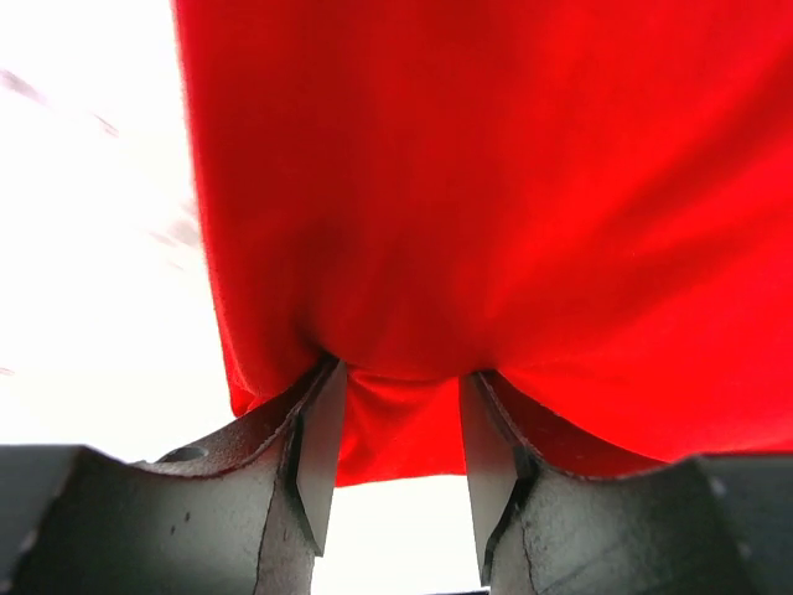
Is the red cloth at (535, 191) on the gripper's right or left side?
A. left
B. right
B. right
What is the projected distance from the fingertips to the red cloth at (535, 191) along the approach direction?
0.007m.
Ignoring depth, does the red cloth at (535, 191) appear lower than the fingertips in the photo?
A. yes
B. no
B. no
